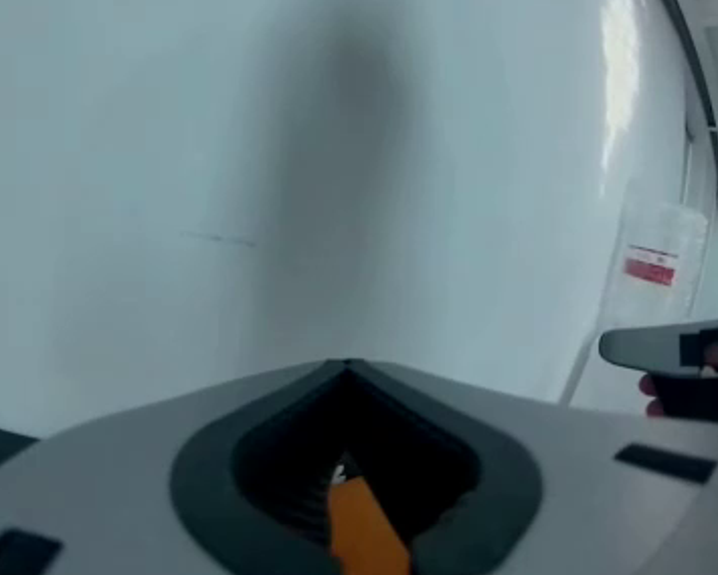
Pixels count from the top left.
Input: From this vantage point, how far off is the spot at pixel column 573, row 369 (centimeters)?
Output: Looks like 94.6 centimeters.
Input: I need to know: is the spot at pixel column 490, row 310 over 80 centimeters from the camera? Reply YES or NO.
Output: NO
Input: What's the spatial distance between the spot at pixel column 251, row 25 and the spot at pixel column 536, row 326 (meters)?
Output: roughly 0.841 meters
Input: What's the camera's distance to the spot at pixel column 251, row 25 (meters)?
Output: It's 0.253 meters away.
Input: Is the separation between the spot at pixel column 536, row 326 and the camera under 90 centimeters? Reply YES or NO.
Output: YES
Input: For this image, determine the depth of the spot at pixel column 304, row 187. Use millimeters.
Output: It's 357 millimeters away.
